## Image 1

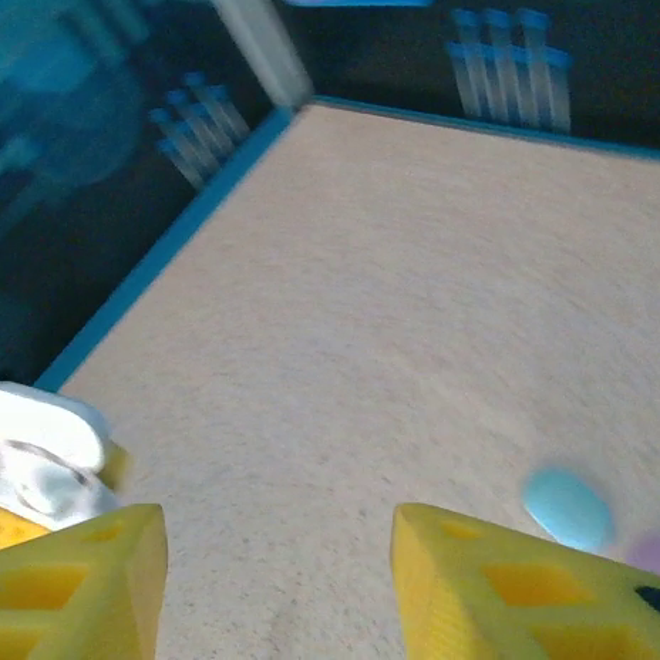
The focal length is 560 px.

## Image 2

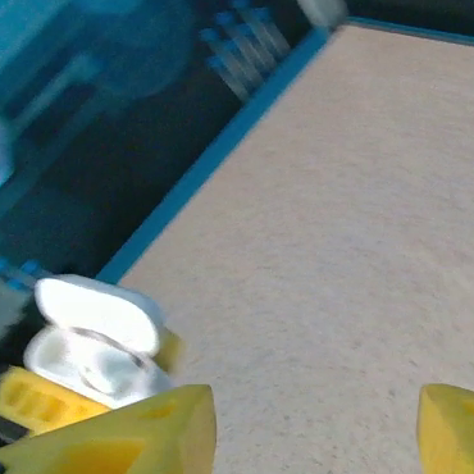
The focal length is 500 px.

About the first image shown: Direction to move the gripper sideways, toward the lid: left.
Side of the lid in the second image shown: left.
